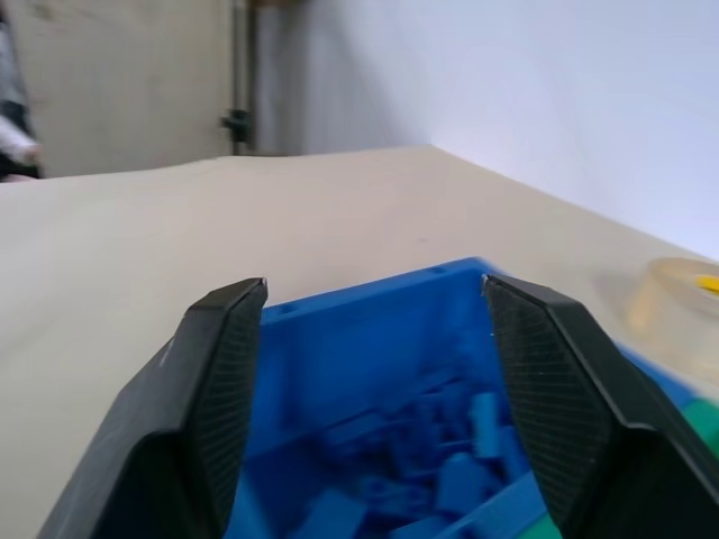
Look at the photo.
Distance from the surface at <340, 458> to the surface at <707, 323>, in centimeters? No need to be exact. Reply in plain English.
31 centimetres or so.
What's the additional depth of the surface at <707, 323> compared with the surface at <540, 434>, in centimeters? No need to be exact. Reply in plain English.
by 26 centimetres
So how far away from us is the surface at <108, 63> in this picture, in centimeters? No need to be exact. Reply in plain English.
The surface at <108, 63> sits about 94 centimetres away.
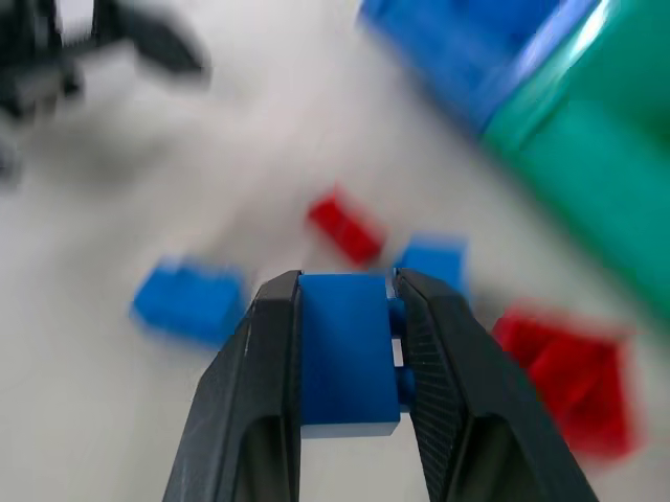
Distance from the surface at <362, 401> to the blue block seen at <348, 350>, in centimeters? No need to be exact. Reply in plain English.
1 centimetre or so.
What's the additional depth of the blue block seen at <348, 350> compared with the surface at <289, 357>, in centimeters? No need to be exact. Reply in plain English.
by 2 centimetres
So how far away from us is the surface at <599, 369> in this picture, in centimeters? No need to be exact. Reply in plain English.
The surface at <599, 369> sits about 12 centimetres away.
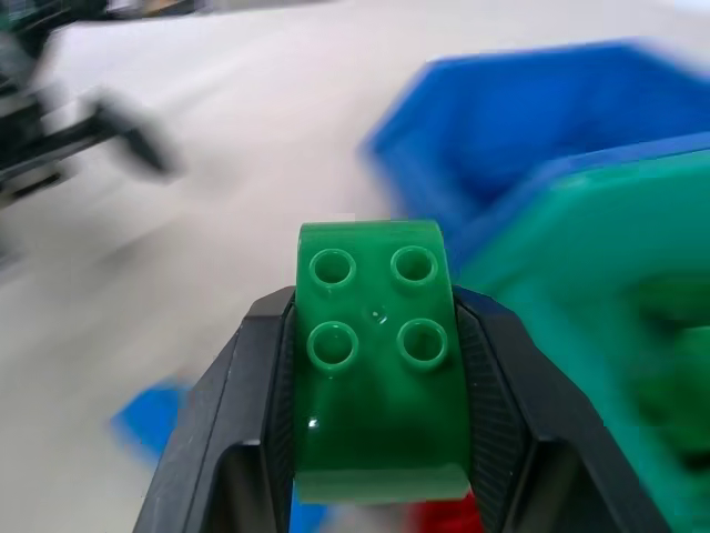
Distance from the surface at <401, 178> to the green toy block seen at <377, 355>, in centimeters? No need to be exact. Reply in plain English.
19 centimetres or so.
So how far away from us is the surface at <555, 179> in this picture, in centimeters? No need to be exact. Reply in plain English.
The surface at <555, 179> sits about 16 centimetres away.
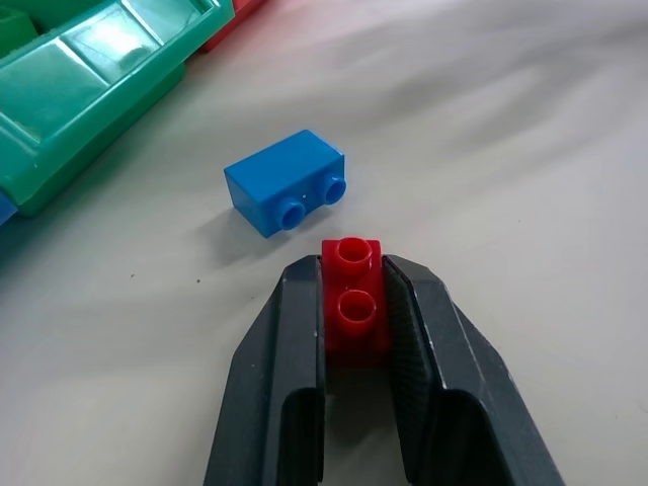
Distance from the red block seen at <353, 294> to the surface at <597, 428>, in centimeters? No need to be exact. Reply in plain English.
6 centimetres or so.
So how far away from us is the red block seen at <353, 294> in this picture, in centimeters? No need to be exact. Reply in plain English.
The red block seen at <353, 294> sits about 8 centimetres away.
